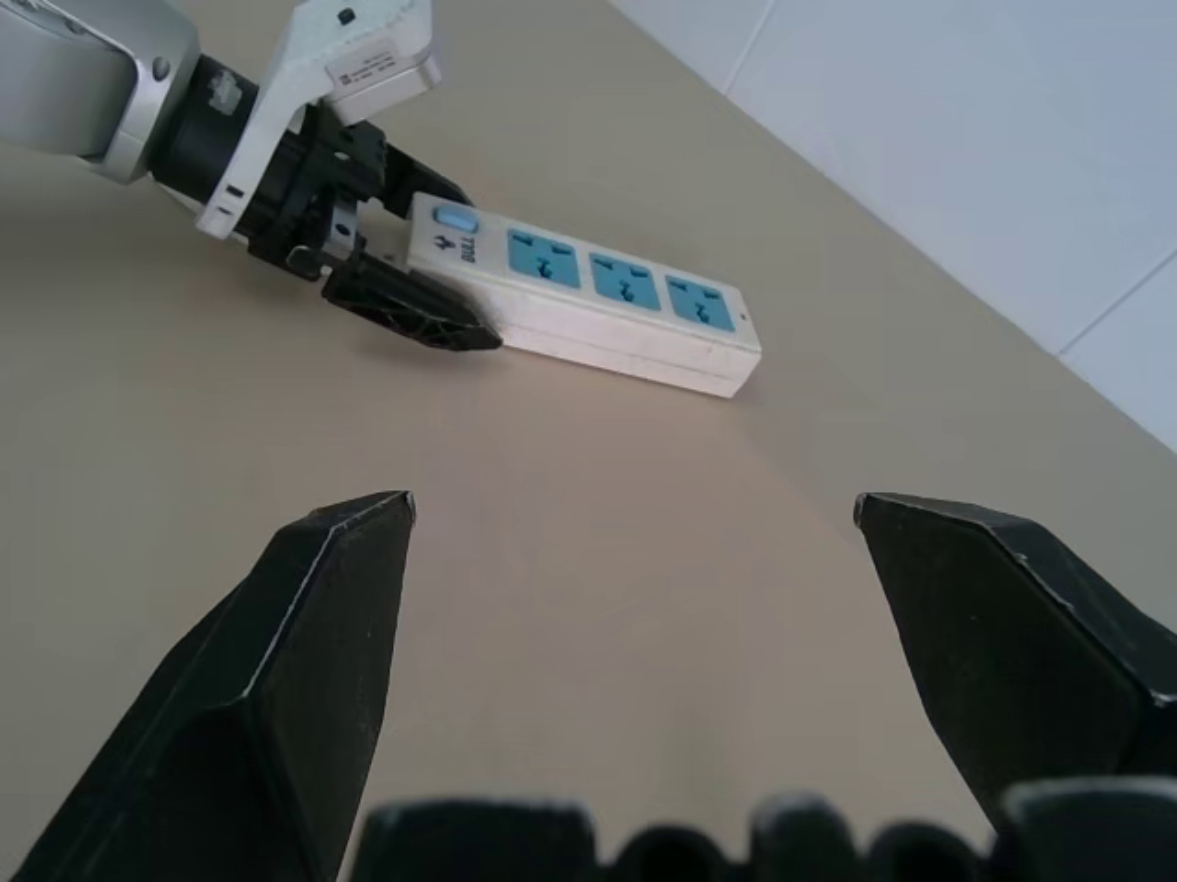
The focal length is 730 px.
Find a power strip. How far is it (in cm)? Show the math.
Location: (571, 298)
Edges: (408, 252), (759, 355)
Size in pixels = √((759 - 408)² + (355 - 252)²) = 366 px
True size ≈ 17.9 cm
Distance = focal length × true size / size in pixels = 730 × 17.9 / 366 = 35.7 cm
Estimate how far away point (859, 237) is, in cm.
64.4
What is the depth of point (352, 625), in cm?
7.8
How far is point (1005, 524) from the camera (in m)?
0.076
